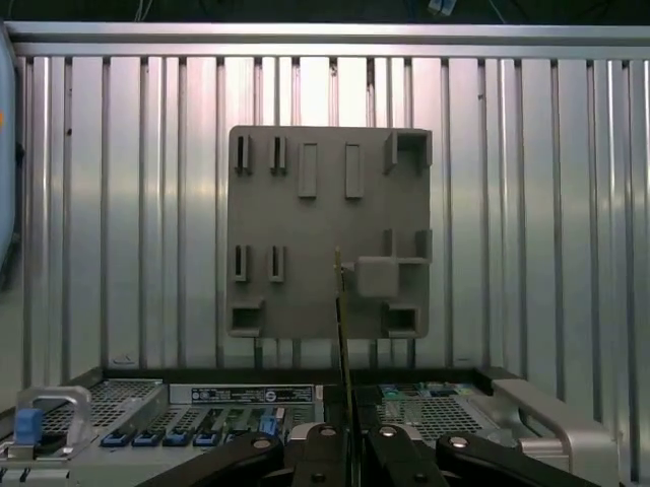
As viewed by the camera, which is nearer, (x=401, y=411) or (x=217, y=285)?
(x=401, y=411)

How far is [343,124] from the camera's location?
16.64 inches

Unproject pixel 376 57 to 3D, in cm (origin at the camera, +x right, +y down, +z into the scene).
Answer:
(5.7, -20.6, 42.9)

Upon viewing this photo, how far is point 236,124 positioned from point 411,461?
0.39 metres

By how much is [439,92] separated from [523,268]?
0.21m

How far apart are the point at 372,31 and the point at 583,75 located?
233 mm

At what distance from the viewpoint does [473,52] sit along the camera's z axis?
0.43m

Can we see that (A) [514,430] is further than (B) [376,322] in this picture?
No

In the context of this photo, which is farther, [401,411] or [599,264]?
[599,264]

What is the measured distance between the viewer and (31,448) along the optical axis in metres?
0.25

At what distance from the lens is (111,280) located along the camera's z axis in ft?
1.35

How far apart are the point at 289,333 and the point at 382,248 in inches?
5.03

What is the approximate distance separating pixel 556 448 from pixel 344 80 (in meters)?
0.37

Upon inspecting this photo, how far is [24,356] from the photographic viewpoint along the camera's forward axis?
407 millimetres

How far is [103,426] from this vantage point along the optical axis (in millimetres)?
293

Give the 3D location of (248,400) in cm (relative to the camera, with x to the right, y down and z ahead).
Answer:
(-7.3, 14.7, 39.1)

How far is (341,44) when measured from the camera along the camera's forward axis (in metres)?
0.43

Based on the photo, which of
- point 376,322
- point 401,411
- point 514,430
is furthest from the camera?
point 376,322

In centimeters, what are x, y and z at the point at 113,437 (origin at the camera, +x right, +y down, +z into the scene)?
(-14.2, 12.8, 27.0)

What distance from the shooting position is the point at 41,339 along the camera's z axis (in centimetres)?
40.9

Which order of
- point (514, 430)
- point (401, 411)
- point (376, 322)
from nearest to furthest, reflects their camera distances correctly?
point (514, 430)
point (401, 411)
point (376, 322)

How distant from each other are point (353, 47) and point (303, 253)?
0.23 metres

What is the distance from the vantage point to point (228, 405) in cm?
38.7
